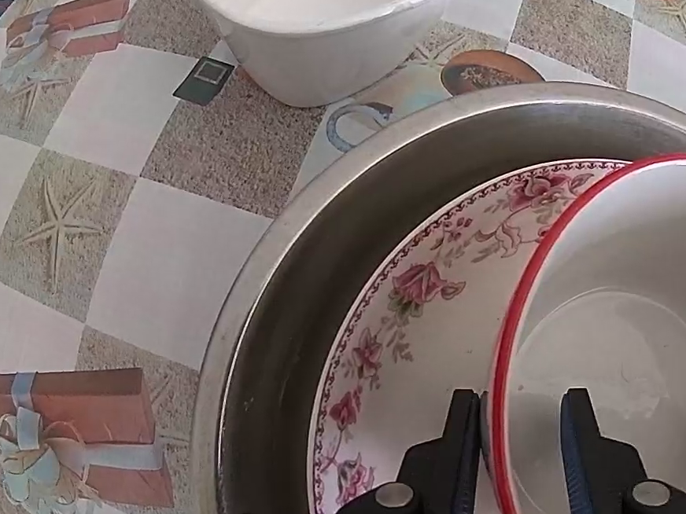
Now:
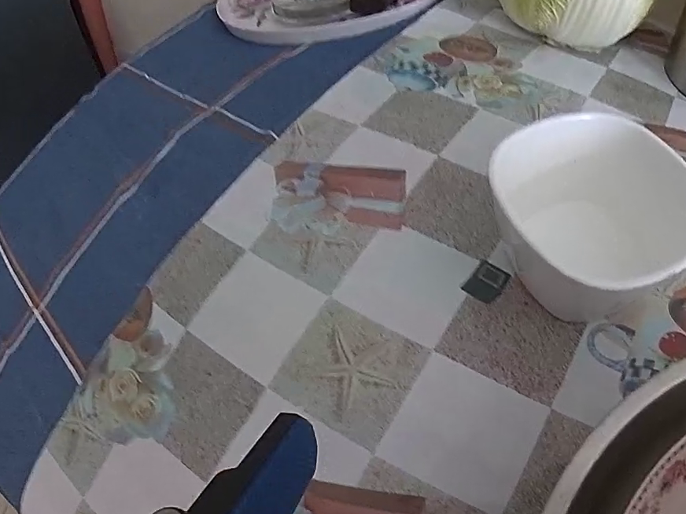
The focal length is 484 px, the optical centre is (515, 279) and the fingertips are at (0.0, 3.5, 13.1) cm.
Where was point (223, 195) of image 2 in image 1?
out of view
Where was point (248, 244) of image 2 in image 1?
out of view
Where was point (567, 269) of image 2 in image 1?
[273, 25]
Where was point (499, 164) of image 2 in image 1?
out of view
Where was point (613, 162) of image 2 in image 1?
out of view
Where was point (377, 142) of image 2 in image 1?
out of view
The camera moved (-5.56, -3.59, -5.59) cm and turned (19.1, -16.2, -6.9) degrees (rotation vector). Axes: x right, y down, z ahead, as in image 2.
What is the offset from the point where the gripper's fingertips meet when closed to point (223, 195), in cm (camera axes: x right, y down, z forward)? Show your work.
Match in image 1: out of view, so can't triangulate
Depth by eye: about 27.6 cm
Right of the camera: about -19.5 cm
Down from the camera: about -5.6 cm
Offset = (right, down, depth) - fingertips = (-19.5, -5.6, 27.6) - (0.0, 3.5, 13.1) = (-19.5, -9.1, 14.5) cm
Is that point where the fingertips would close? no
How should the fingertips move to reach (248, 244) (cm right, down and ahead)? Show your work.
Match in image 1: out of view, so can't triangulate
Depth by eye: about 26.0 cm
Right of the camera: about -16.2 cm
Down from the camera: about -2.1 cm
Offset = (right, down, depth) - fingertips = (-16.2, -2.1, 26.0) - (0.0, 3.5, 13.1) = (-16.2, -5.6, 12.9) cm
Is that point where the fingertips would close? no
